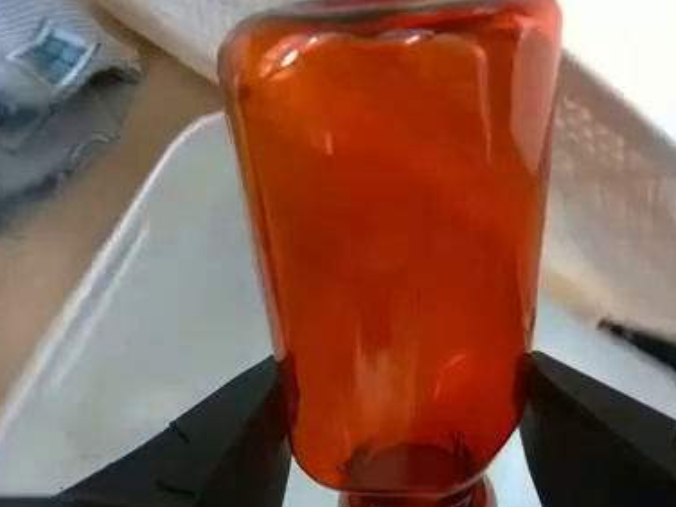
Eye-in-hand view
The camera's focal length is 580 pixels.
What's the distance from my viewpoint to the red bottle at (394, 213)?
78 millimeters
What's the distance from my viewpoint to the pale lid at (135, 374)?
225 millimeters
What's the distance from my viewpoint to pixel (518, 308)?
86 millimeters
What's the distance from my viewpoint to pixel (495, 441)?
91 millimeters
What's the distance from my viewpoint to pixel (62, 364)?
219 millimeters
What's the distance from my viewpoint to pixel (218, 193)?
231 millimeters
